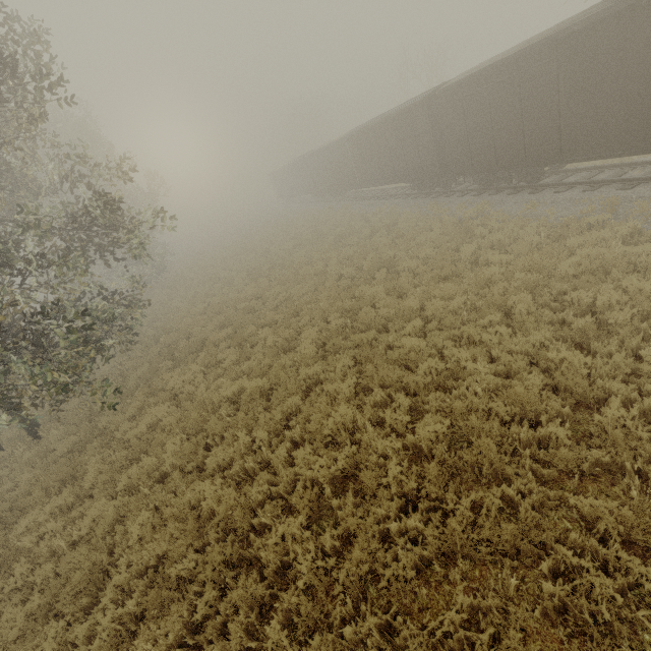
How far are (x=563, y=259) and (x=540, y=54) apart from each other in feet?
22.4

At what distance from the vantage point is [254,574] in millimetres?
4789

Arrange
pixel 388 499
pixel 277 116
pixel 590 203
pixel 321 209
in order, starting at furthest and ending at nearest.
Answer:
pixel 277 116
pixel 321 209
pixel 590 203
pixel 388 499

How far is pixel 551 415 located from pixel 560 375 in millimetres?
702

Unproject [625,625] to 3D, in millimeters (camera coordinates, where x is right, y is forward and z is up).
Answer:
(3038, 3301, -3038)

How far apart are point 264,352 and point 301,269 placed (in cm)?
749

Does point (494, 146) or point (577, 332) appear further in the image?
point (494, 146)

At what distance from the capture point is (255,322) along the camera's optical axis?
42.7ft

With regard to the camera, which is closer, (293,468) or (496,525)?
(496,525)

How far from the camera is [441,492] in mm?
4809

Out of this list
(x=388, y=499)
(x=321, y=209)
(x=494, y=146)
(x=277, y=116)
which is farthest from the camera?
(x=277, y=116)

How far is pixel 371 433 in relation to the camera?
623 centimetres

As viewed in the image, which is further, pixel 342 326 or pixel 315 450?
pixel 342 326

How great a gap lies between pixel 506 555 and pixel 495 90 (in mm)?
14421

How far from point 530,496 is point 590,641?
142 cm

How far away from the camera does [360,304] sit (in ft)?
34.3

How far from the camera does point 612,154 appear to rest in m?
9.56

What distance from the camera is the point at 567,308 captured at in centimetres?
760

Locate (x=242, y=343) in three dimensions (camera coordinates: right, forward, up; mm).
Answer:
(-2973, 11672, -638)

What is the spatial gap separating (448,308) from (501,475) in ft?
15.5

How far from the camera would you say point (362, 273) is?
13.2 metres

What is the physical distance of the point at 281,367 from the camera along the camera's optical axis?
930 cm

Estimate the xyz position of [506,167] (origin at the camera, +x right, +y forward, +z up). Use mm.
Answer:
(7224, 13023, 6329)
